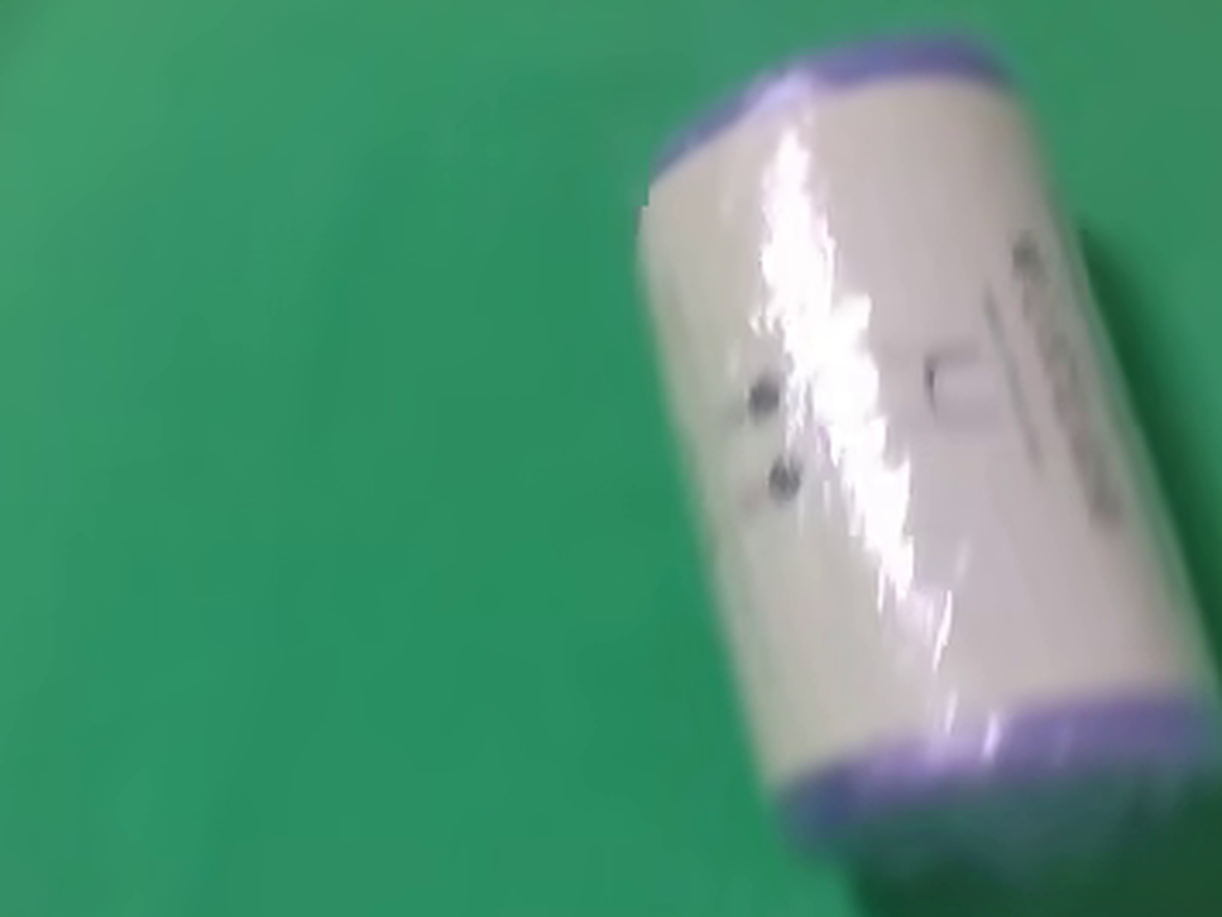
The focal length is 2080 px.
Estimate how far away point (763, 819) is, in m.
0.329
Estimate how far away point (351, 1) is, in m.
0.385
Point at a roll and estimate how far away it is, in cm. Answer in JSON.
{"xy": [973, 674], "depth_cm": 27.2}
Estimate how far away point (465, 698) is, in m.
0.342
